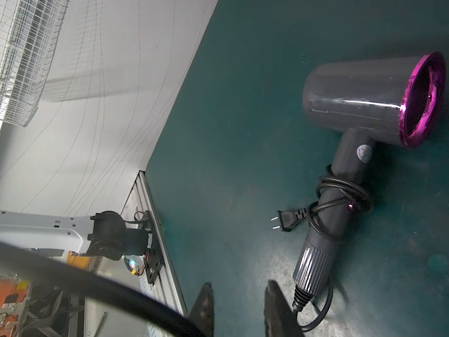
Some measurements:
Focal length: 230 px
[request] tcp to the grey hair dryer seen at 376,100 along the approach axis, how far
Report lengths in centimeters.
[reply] 15.2 cm
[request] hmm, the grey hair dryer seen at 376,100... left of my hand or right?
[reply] right
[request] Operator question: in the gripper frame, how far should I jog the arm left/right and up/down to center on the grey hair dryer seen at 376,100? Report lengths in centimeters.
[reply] right 12.7 cm, up 4.3 cm
